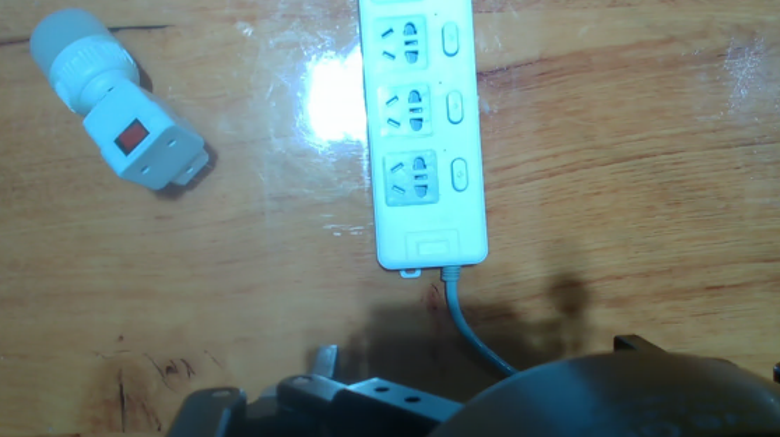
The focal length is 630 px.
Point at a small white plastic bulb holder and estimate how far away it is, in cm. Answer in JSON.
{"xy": [150, 143], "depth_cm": 34.7}
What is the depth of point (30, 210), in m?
0.426
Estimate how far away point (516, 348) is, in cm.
42.8
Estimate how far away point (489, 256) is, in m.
0.427
